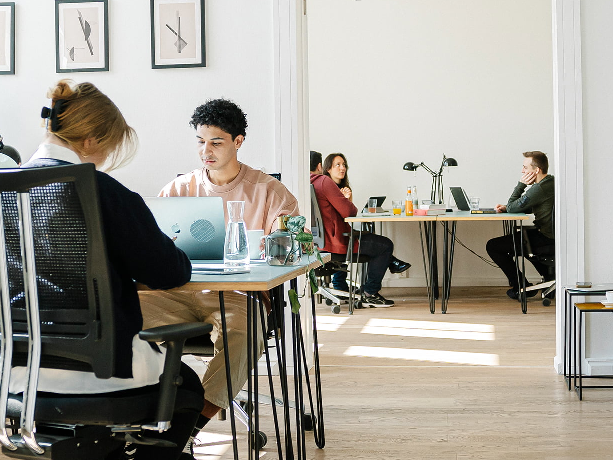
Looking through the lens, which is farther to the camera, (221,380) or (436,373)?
(436,373)

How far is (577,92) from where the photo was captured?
149 inches

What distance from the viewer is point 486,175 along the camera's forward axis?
7282 millimetres

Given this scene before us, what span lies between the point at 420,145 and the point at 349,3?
150cm

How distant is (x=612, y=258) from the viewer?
12.6ft

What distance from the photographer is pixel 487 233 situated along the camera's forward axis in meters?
7.19

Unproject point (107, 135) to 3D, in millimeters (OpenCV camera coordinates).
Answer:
(-516, -246, 2056)

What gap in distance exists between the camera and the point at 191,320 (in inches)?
101

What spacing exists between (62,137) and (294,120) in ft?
6.67

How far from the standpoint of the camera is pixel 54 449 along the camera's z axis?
5.51 ft

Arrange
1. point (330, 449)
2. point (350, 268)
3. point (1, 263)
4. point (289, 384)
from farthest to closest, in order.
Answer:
point (350, 268) → point (289, 384) → point (330, 449) → point (1, 263)

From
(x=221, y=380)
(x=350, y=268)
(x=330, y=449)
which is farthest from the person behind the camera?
(x=350, y=268)

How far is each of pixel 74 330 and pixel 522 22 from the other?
6.32 metres

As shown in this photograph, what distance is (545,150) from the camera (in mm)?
7161

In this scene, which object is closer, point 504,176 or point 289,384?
point 289,384

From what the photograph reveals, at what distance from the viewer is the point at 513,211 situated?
6.23 metres

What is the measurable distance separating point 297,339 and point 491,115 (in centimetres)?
523

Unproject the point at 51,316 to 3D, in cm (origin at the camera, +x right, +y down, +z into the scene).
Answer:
(-55, 18, 171)

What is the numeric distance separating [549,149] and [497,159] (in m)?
0.47

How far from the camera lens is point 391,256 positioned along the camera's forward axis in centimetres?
673

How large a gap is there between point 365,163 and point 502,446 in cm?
486

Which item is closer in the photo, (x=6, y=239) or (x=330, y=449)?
(x=6, y=239)

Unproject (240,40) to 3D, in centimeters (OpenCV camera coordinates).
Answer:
(-34, -96, 398)
